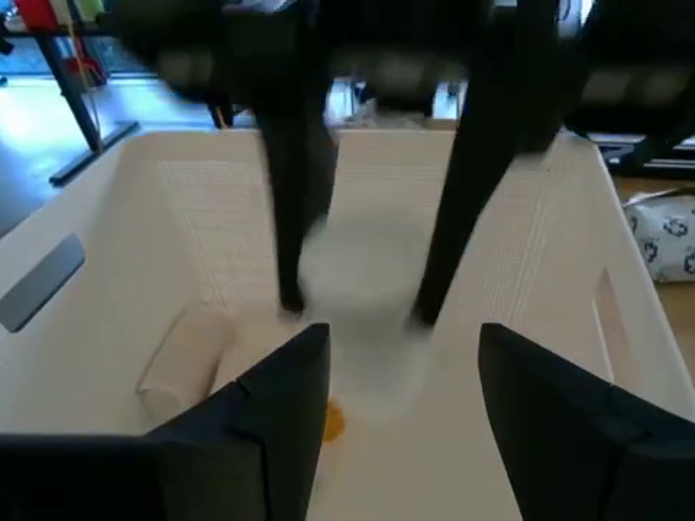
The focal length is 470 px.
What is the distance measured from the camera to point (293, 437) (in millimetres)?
77

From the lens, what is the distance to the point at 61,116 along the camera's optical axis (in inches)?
125.60

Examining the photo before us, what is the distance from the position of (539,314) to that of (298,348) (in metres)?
0.361

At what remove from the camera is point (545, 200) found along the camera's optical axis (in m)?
0.354

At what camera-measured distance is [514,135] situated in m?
0.138

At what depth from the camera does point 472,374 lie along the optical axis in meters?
0.436

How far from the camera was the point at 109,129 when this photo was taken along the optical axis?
9.185 ft

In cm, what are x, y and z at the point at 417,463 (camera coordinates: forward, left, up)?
(37.6, -5.7, -16.5)

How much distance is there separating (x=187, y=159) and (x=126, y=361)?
6.81 inches

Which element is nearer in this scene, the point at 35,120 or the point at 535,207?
the point at 535,207

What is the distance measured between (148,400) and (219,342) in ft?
0.251

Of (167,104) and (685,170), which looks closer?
(685,170)

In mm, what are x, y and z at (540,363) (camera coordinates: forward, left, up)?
(80, -33, -18)

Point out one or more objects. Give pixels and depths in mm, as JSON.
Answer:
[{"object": "tan bandage roll", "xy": [183, 356], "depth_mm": 409}]

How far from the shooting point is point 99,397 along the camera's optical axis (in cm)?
33.5

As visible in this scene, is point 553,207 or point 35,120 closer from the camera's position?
point 553,207

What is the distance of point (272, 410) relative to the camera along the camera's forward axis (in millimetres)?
69

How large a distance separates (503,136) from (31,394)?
305 millimetres
